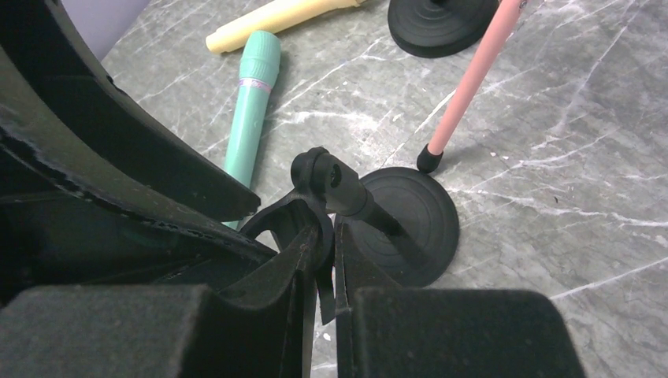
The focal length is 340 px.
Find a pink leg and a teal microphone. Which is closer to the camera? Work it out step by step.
Pink leg: pixel (504, 21), depth ≈ 20.0 cm
Teal microphone: pixel (261, 57), depth ≈ 38.3 cm
Depths: 20.0 < 38.3
Closer to the camera: pink leg
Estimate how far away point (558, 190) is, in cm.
27.7
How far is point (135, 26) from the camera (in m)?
0.56
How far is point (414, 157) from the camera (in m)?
0.33
